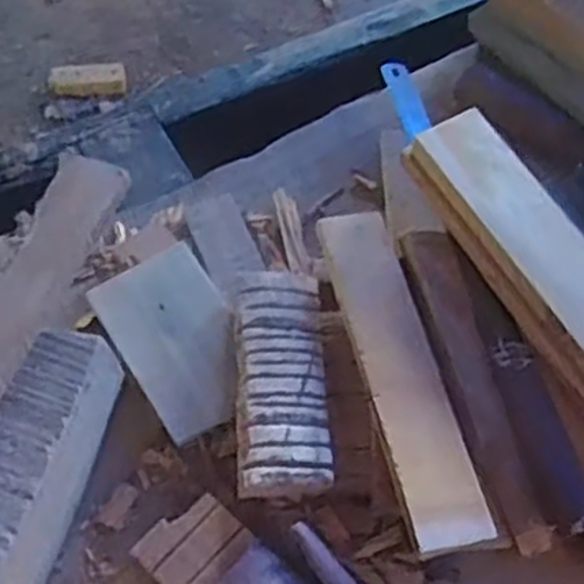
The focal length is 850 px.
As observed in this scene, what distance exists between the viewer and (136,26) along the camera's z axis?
1.693 metres

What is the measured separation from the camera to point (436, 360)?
0.480m

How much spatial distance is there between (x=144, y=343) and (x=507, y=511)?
226 millimetres

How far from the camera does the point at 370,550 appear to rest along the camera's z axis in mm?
464

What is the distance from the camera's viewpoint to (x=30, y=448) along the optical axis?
407 millimetres

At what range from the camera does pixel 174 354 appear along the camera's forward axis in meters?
0.506

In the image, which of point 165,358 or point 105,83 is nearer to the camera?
point 165,358

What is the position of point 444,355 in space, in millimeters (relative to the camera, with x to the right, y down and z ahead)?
(87, 36, 482)

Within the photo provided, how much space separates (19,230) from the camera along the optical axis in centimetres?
45.3

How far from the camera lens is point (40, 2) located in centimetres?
171.1

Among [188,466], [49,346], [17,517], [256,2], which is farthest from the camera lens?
[256,2]

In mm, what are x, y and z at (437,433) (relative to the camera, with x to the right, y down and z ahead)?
(78, 76, 455)

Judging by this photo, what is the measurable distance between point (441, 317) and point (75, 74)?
1.233m

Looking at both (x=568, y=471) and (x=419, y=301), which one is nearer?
(x=568, y=471)

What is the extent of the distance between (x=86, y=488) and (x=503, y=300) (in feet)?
0.855

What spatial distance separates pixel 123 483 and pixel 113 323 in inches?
3.74

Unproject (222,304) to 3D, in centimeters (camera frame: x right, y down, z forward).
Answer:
(-4.2, 0.7, 52.6)

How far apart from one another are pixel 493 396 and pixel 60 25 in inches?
57.28

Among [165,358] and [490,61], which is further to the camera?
[490,61]

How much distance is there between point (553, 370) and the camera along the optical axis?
0.480 metres

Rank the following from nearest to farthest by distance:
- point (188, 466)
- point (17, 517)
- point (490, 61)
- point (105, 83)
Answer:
point (17, 517) < point (188, 466) < point (490, 61) < point (105, 83)

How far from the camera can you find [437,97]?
0.625m

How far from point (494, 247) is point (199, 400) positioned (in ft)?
0.632
